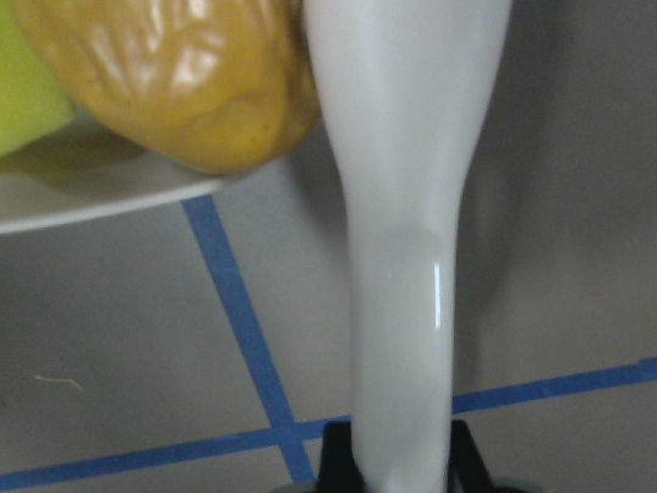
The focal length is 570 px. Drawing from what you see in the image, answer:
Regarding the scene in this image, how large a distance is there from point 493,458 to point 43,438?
17.6cm

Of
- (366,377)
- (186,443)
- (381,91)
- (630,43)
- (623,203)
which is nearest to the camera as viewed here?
(381,91)

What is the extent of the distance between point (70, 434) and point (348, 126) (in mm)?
176

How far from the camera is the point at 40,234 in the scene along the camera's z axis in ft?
0.591

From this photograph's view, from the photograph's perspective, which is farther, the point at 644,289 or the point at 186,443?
the point at 186,443

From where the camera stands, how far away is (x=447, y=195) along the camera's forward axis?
11.9cm

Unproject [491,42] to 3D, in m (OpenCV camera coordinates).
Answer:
(0.032, -0.040, 0.109)

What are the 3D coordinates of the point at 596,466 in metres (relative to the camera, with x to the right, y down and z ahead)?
(0.110, 0.090, 0.227)

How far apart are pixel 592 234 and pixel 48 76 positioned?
0.158 m

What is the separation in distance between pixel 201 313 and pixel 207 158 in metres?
0.086

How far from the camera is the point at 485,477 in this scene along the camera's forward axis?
12.4 centimetres

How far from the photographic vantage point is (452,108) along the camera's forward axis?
111 mm

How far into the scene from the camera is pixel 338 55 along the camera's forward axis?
0.107 metres

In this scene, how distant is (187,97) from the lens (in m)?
0.109

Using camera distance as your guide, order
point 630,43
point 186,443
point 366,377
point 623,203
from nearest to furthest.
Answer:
1. point 366,377
2. point 630,43
3. point 623,203
4. point 186,443

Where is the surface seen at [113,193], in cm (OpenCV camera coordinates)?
(-5.2, -1.3, 14.0)

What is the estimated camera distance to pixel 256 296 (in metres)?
0.190

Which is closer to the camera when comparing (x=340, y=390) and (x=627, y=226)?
(x=627, y=226)

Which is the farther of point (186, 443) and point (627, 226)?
point (186, 443)

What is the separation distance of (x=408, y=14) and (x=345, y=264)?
3.77 inches

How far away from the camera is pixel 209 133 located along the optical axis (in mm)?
116

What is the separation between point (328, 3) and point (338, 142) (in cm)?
2.7

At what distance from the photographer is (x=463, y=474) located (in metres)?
0.128
